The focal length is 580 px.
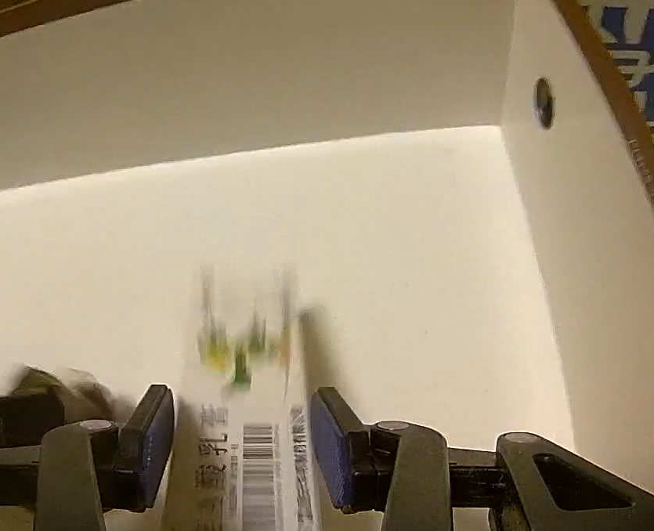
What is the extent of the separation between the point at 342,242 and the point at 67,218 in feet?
0.49

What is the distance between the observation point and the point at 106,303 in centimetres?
26.4

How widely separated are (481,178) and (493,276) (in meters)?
0.05

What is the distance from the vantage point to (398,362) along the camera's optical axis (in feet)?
0.78

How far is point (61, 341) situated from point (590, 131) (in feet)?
0.79

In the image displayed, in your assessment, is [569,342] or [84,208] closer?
[569,342]

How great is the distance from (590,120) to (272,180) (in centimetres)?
16.1

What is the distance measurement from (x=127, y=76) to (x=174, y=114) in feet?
0.11

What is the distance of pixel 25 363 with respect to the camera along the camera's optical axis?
0.826ft

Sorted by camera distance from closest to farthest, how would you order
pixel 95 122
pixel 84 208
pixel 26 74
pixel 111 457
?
pixel 111 457 → pixel 26 74 → pixel 95 122 → pixel 84 208

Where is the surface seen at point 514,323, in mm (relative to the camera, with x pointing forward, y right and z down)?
(240, 80, 24)

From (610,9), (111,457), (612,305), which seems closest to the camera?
(111,457)

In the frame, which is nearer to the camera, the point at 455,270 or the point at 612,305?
the point at 612,305

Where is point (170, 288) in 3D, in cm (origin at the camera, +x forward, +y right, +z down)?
(26.5, -7.2, 1.1)

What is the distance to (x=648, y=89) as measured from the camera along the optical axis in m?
0.25

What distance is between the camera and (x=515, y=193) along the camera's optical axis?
27.0 cm

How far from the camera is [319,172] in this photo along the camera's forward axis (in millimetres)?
288

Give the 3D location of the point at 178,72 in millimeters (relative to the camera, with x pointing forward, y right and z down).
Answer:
(245, -65, -86)

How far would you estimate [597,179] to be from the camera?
176mm

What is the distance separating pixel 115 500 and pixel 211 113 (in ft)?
0.69

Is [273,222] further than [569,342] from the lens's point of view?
Yes

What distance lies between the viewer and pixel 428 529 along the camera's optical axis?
6.8cm

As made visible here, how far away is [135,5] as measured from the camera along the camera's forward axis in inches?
8.27
